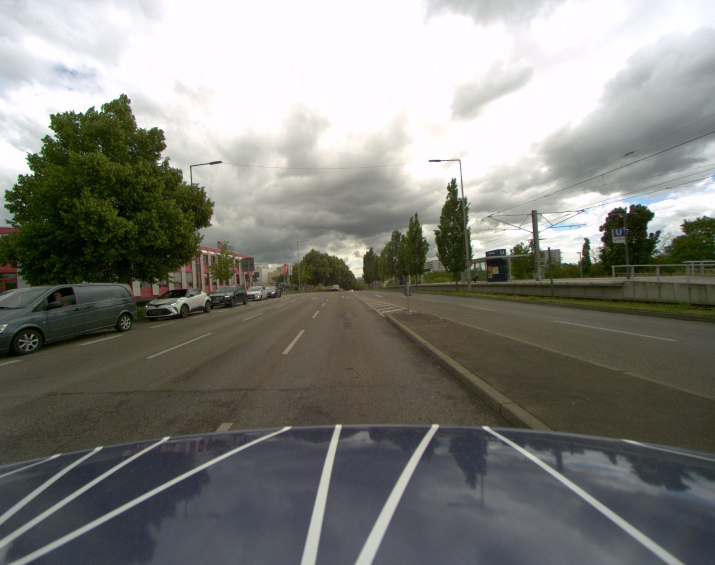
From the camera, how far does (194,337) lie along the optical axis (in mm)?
9029

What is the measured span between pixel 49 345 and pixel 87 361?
2450mm

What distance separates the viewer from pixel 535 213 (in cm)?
2682

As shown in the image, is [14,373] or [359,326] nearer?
[14,373]

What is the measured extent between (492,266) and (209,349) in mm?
32649

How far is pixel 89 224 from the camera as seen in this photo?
451 inches

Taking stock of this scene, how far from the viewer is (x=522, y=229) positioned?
2671 centimetres

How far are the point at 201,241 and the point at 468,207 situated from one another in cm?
2234

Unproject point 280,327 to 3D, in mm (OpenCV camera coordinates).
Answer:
(-2878, 1664, 10483)

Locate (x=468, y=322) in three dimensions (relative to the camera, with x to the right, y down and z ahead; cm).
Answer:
(395, 144, 1064)

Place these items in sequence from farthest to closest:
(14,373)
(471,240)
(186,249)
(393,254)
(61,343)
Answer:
(393,254) > (471,240) > (186,249) > (61,343) > (14,373)

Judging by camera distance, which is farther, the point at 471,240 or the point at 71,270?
the point at 471,240

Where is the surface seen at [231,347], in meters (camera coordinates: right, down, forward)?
(-3.39, 1.73, 7.47)

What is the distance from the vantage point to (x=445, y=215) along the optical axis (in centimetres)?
2793

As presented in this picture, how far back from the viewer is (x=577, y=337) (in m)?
7.80

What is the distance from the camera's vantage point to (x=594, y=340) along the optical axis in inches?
292

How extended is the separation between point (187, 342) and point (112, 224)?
7423 mm

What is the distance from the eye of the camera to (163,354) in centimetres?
684

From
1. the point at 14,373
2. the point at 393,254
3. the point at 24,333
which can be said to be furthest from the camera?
the point at 393,254

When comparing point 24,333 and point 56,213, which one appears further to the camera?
point 56,213

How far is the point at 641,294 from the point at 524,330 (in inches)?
531

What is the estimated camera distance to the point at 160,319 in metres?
13.0

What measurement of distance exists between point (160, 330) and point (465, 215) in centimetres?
2231
